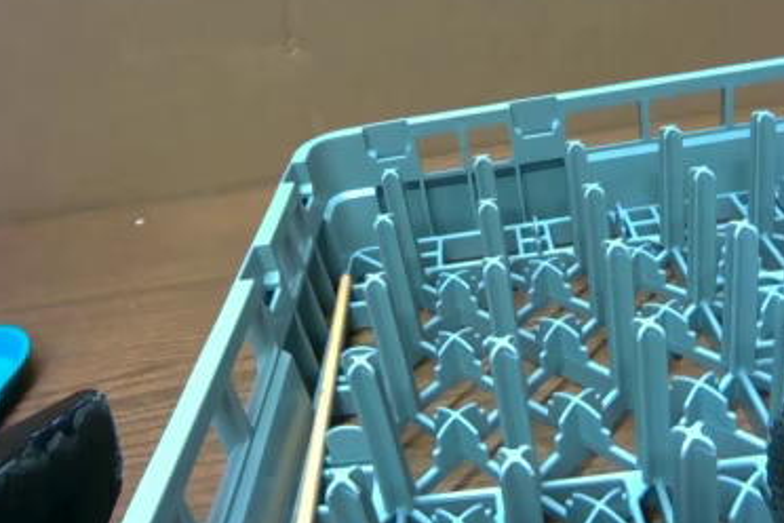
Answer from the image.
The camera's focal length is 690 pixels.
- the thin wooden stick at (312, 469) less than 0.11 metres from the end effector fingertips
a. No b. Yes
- a. No
